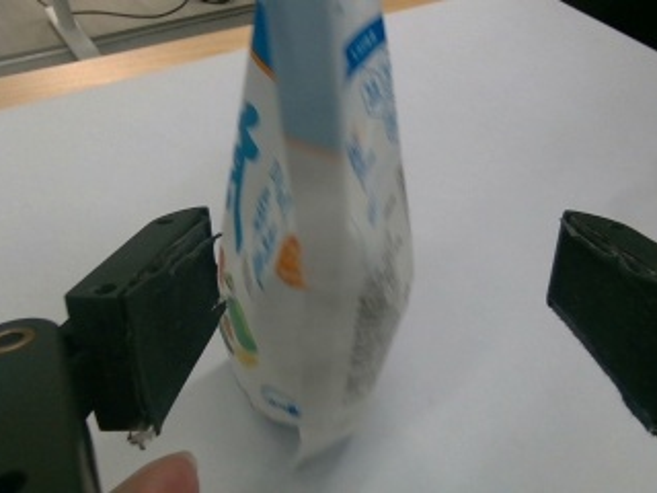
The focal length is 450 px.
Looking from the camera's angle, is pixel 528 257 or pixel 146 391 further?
pixel 528 257

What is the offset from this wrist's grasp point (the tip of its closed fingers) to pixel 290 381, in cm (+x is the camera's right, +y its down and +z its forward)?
(-2.8, 3.9, 2.7)

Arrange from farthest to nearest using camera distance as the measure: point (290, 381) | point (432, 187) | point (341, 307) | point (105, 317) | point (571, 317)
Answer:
1. point (432, 187)
2. point (290, 381)
3. point (341, 307)
4. point (571, 317)
5. point (105, 317)

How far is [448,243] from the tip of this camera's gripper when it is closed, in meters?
0.16

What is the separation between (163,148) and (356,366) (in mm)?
213

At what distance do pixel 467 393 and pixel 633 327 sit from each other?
0.14 metres

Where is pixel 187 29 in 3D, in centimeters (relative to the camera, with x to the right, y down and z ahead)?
(-51.4, -79.7, 166.3)

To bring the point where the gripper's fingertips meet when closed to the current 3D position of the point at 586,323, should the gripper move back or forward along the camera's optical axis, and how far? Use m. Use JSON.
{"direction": "back", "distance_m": 0.026}

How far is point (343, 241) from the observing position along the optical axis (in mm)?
104

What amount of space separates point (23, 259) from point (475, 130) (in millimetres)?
301

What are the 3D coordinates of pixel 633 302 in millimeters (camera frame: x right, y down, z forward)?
(52, 10, 72)

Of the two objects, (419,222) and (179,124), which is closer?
(419,222)

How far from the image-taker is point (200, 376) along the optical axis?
19.8 cm

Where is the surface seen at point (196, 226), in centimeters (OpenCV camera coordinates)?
(-2.6, -0.4, 9.0)

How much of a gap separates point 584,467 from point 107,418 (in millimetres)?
201

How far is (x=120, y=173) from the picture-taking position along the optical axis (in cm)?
26.8

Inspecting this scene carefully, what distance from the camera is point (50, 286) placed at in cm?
21.8

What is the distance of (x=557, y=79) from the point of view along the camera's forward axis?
0.41 meters

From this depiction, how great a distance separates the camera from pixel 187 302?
86 mm

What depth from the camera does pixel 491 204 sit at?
0.29 m

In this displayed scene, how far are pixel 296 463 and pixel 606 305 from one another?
0.14 m

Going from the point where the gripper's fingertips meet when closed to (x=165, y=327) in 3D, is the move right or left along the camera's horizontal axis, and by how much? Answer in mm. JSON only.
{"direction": "left", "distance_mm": 45}

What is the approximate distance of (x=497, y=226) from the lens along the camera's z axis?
0.905 feet

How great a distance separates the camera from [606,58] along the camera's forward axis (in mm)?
446

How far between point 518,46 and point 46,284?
1.482 feet

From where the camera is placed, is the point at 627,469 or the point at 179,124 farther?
the point at 179,124

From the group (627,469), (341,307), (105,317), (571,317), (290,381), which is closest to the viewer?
(105,317)
